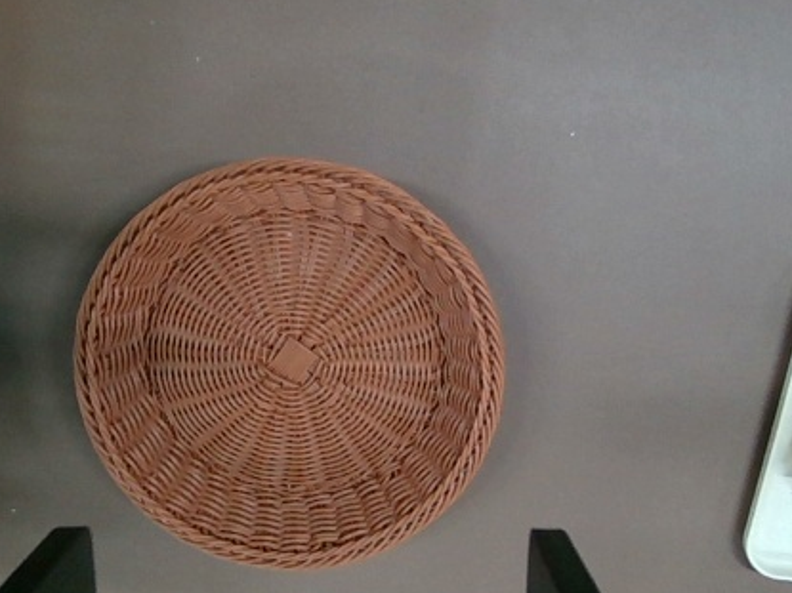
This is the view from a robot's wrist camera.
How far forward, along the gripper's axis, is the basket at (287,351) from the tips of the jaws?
~0.381 m.
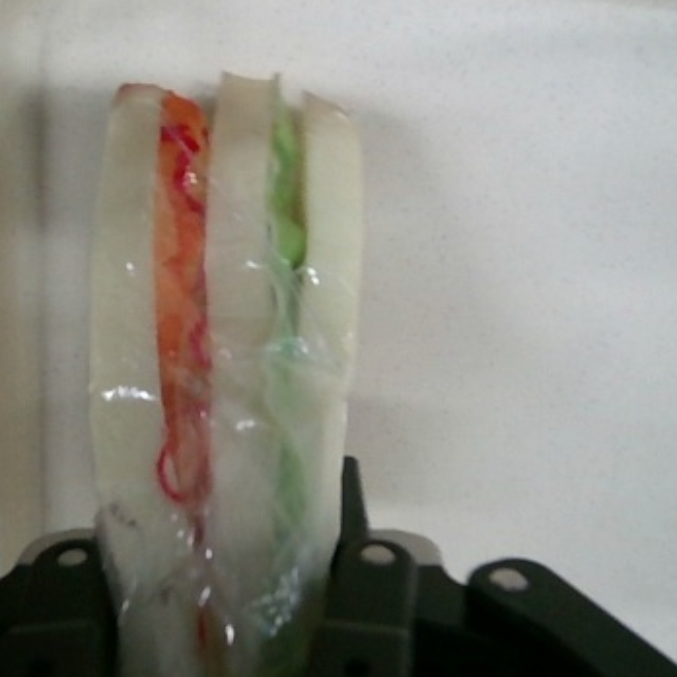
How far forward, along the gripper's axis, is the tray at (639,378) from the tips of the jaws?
~0.038 m.
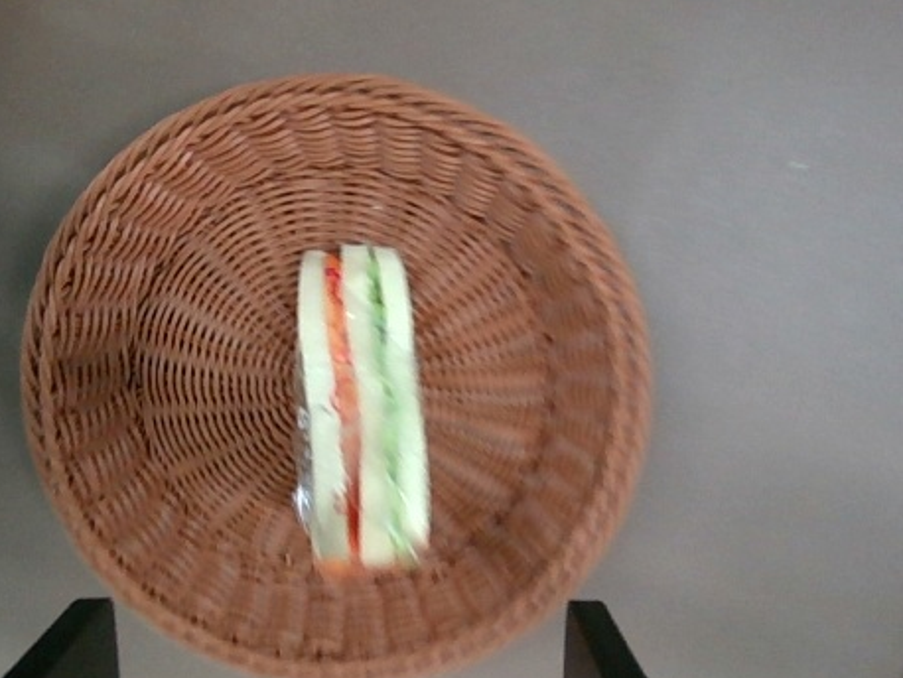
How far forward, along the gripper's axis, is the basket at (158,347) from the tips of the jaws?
~0.243 m.
